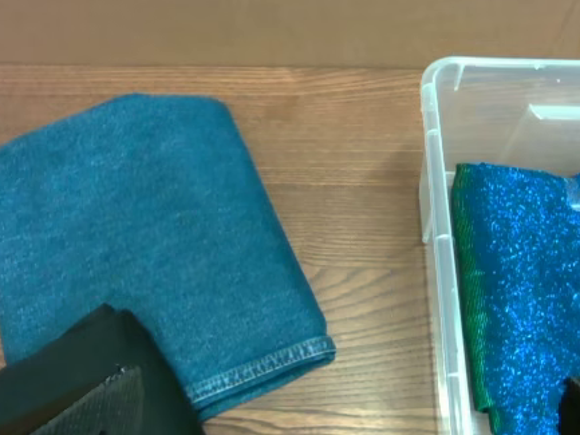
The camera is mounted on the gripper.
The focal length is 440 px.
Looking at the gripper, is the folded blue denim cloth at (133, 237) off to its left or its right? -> Left.
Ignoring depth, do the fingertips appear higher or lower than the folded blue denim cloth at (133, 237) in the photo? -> Lower.
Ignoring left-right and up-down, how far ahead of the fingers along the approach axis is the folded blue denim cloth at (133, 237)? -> 9.5 in.
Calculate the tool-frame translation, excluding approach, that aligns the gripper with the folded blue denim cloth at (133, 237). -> Left: 6.8 in; down: 3.2 in.
